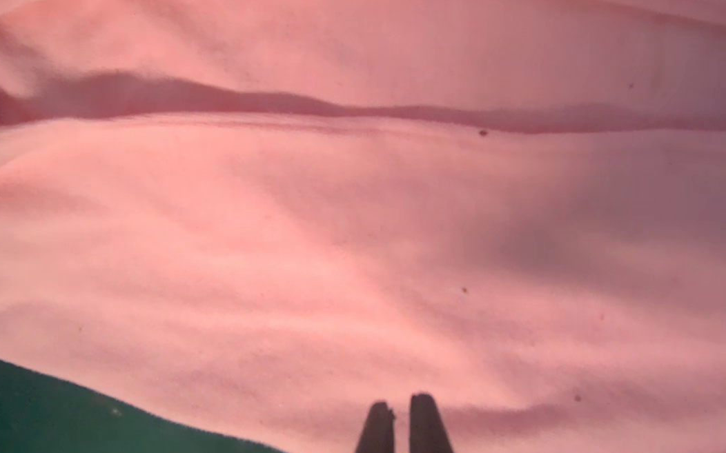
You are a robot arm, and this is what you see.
Pixel (x=476, y=22) and pixel (x=85, y=85): distance, in meters? Number only.

0.114

Farther one, pixel (x=476, y=22) or pixel (x=85, y=85)?

pixel (x=85, y=85)

In this picture, how far from the camera is pixel (x=680, y=278), in meters? Number only.

0.108

What's the camera's distance to pixel (x=597, y=300), in meters? Number only.

0.116

How far away does pixel (x=712, y=412) sit from the point where this was shot, in meters? Number only.

0.117

Determine the distance from pixel (x=712, y=412) to pixel (x=680, y=278). Measure in meters. Number only.

0.035

